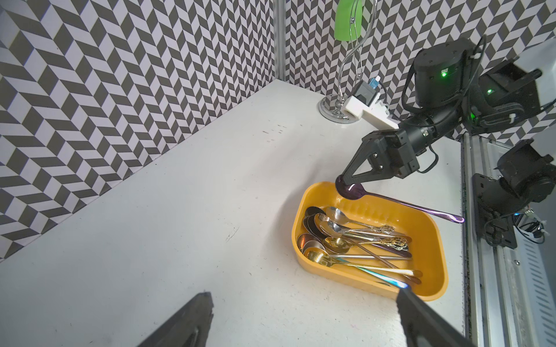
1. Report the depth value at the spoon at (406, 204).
About 36.0 cm.
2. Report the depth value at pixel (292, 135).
About 57.7 cm.
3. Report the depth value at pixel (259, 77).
About 74.0 cm.
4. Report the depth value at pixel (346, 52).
About 67.3 cm.
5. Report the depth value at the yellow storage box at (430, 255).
About 32.5 cm.
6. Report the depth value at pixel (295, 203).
About 42.7 cm.
